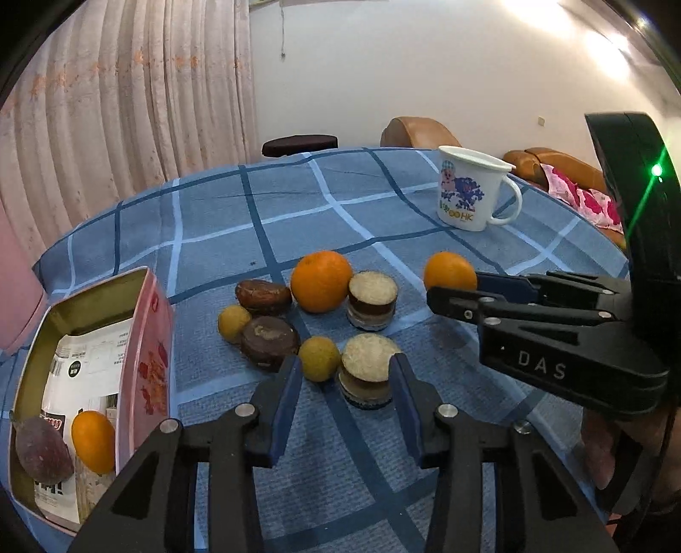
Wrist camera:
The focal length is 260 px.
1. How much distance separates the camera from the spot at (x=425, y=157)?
It's roughly 0.409 metres from the lens.
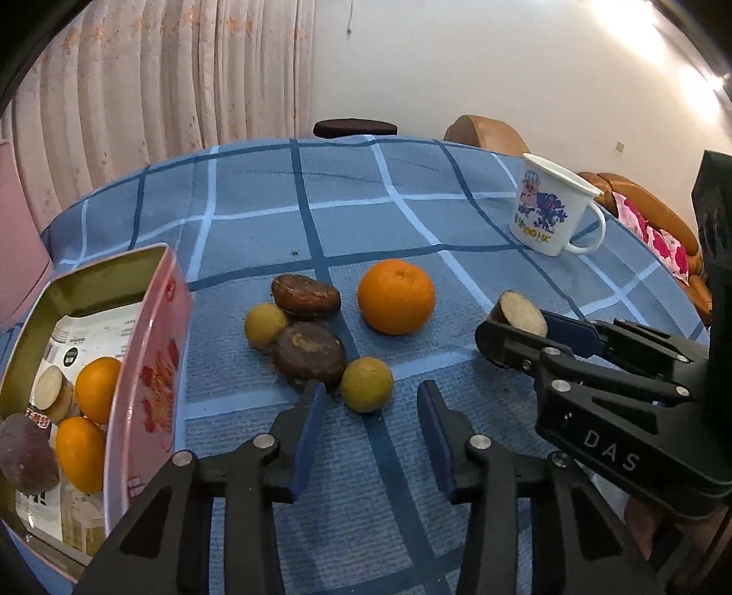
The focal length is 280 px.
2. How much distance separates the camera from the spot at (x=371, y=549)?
It's roughly 0.087 metres from the lens.
